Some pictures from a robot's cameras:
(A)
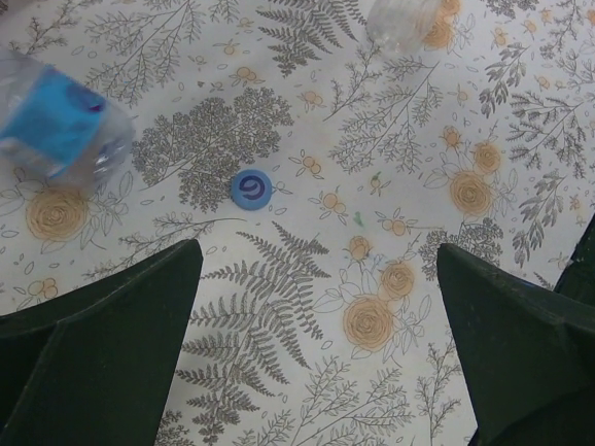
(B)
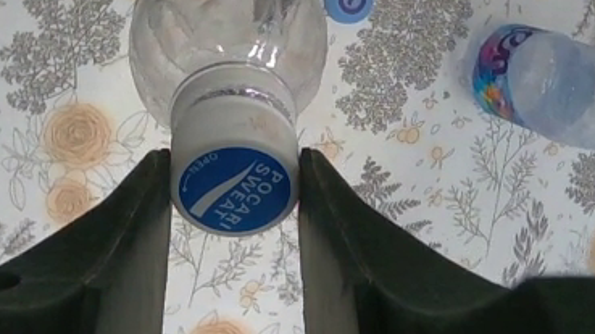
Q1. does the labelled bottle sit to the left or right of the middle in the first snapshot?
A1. left

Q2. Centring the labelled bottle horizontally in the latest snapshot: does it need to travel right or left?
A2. left

